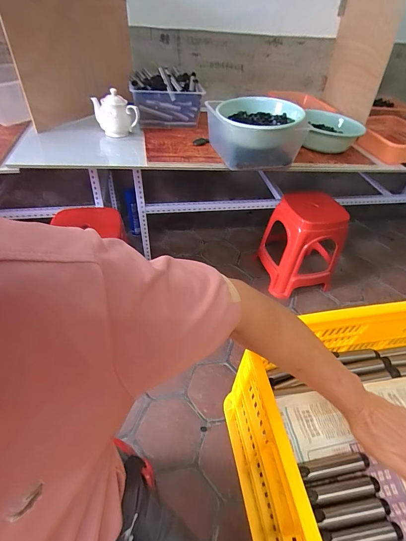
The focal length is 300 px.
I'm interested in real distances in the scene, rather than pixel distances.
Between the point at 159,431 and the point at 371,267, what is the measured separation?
1.455 metres

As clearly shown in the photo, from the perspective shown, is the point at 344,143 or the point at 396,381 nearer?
the point at 396,381

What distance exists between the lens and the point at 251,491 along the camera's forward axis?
57.3 cm

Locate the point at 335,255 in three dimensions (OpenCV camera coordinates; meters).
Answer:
(0.633, -0.072, 1.410)

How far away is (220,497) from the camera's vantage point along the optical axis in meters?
0.888

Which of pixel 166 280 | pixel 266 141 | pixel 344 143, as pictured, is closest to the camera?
pixel 166 280

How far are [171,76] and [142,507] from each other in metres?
1.338

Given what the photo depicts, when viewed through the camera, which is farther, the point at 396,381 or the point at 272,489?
the point at 396,381

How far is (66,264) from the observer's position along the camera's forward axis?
18.2 centimetres

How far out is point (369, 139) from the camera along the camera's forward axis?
3.856 feet

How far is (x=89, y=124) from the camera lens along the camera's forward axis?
1182 millimetres

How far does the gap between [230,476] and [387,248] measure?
1.592 metres

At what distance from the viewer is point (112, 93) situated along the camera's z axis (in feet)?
3.552

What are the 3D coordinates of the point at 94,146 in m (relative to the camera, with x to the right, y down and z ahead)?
(-0.434, -0.497, 1.183)

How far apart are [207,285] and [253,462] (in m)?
0.397

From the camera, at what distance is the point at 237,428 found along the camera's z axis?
0.626 metres

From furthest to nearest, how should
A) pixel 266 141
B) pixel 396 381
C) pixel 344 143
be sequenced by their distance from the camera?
pixel 344 143 → pixel 266 141 → pixel 396 381

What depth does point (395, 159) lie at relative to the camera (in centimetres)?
123.1

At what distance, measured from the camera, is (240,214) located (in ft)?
6.020

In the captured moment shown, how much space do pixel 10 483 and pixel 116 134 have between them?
4.037 feet

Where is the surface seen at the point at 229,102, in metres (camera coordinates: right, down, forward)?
(0.094, -0.606, 1.067)
